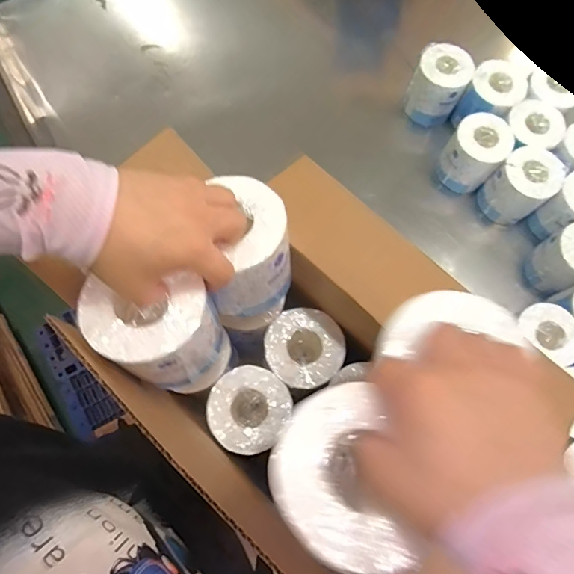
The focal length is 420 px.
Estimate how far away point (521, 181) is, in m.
0.721
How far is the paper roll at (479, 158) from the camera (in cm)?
78.6
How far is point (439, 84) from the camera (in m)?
0.775
